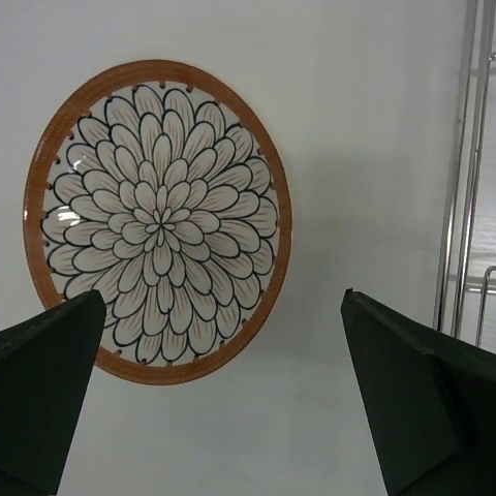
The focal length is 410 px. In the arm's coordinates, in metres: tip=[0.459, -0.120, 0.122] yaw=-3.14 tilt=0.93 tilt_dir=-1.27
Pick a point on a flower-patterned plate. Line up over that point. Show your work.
Flower-patterned plate: pixel (156, 219)
Going straight down, the gripper lands at: (280, 281)
Gap right in the picture ≈ -0.097 m
Gap up in the picture ≈ 0.039 m
Picture right, in the arm's axes = (cos(yaw), sin(yaw)) = (cos(-3.14), sin(-3.14)) = (-1.000, -0.002)
Picture up, in the arm's axes = (-sin(yaw), cos(yaw)) = (0.002, -1.000)
Move = gap right × picture right + gap up × picture up = -0.097 × (-1.000, -0.002) + 0.039 × (0.002, -1.000) = (0.097, -0.039) m
Target = tip + move = (0.459, -0.120) + (0.097, -0.039) = (0.556, -0.159) m
Distance to move = √(0.097² + (-0.039)²) = 0.105 m
Lined up before moving (within 0.02 m)? 0.105 ≥ 0.02, so no
